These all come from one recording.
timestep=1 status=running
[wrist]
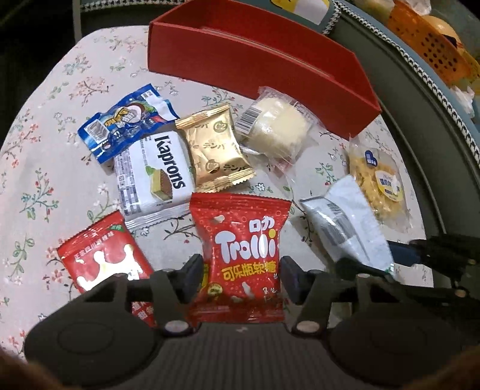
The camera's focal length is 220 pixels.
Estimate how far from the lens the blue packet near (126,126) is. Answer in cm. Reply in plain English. Maybe 16.8 cm.
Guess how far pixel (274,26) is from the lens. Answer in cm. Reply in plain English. Roughly 28.3 cm from the viewpoint.
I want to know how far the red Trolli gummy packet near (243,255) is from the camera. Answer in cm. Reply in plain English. I'd estimate 15.0 cm.
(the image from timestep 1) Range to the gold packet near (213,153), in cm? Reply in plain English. It's roughly 18.3 cm from the lens.
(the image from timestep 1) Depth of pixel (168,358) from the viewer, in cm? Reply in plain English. About 4.6 cm from the camera.
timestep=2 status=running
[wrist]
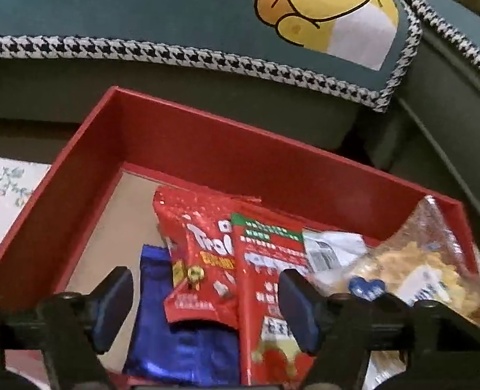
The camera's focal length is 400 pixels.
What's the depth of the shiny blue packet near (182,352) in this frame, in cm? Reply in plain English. Maybe 20.4 cm.
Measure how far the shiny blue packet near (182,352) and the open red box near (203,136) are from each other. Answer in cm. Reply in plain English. About 14.7 cm, straight-line.
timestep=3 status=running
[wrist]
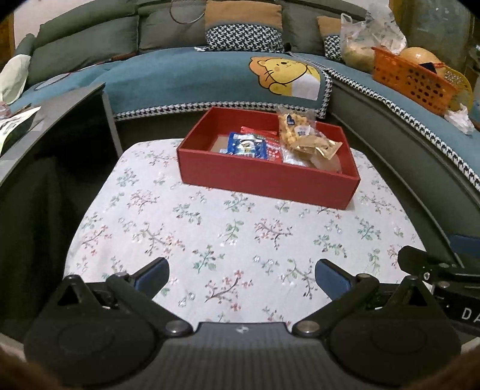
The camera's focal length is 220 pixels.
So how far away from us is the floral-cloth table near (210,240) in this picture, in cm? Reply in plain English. About 30.6 cm from the camera.
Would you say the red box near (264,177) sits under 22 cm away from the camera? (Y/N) N.
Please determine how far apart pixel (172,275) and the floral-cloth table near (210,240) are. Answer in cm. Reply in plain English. Estimated: 7.2 cm.
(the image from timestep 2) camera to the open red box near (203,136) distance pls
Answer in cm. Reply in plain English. 27.5 cm, roughly.
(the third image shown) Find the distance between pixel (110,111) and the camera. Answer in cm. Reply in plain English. Approximately 53.4 cm.
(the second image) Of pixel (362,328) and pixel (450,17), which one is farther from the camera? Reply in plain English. Pixel (450,17) is the farther one.
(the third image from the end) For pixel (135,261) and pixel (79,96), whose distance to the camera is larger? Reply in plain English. Pixel (79,96) is more distant.
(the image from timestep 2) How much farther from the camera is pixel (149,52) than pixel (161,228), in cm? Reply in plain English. Just about 15.1 cm.
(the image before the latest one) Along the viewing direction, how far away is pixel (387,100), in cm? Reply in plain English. It's 53.8 cm away.
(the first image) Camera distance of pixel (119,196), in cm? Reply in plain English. Estimated at 14.8 cm.
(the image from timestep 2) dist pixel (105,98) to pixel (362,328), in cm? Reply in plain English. approx 22.2 cm
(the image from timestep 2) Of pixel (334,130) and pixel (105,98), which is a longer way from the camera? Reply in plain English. Probably pixel (334,130).
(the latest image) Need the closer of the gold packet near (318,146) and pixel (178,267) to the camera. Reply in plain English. Should be pixel (178,267).
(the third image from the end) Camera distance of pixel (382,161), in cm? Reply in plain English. 23.2 cm.
